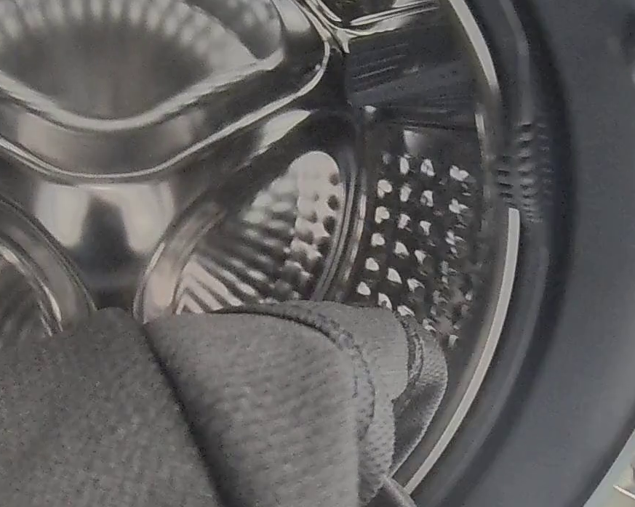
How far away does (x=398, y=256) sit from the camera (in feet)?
1.15

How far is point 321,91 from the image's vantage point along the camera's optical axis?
1.050ft

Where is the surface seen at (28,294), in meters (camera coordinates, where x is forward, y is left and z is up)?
(0.236, 0.214, -0.035)

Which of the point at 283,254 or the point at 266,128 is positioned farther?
the point at 283,254

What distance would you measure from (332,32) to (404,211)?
17.4cm

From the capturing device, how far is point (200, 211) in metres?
0.28

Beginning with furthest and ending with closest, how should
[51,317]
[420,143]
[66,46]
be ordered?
1. [420,143]
2. [51,317]
3. [66,46]

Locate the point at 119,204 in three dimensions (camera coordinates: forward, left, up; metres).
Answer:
(0.239, 0.137, 0.033)

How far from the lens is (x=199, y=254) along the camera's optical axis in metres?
0.30

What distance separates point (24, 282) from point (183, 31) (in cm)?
22.8

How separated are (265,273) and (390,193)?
140 millimetres

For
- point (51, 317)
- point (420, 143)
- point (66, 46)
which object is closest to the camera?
point (66, 46)

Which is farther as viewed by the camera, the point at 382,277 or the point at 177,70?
the point at 382,277

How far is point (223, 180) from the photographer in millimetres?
287

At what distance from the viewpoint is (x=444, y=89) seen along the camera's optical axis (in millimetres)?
224

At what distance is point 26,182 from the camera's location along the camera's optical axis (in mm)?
204

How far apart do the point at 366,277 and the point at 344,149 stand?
12.8 cm

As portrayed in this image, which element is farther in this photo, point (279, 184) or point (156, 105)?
point (279, 184)

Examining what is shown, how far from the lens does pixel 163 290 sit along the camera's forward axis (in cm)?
28.2

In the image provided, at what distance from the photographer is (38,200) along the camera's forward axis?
0.21m

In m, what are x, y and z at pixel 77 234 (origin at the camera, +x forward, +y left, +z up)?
(0.228, 0.163, 0.011)

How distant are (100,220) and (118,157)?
0.05m

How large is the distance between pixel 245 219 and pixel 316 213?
0.08 metres
